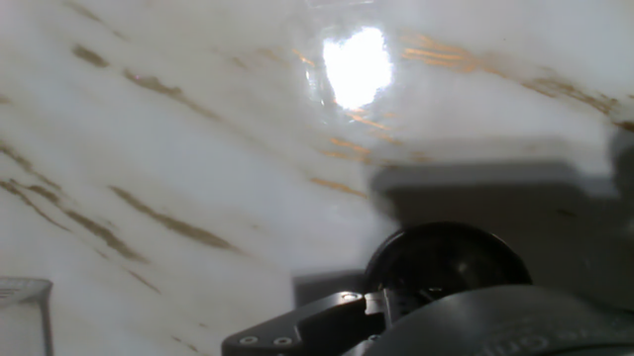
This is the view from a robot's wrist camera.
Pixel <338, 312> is 0.092m above the work surface.
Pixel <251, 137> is 0.000m above the work surface.
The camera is 0.216m above the work surface.
